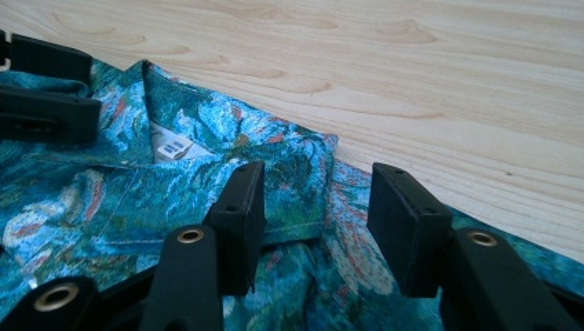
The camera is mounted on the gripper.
Comparing how far point (452, 65) and point (254, 317) are from the camera, the farther is point (452, 65).
The distance of point (468, 208) from point (300, 105) is about ten centimetres.
The range from the camera to point (266, 181) is eleven centimetres.
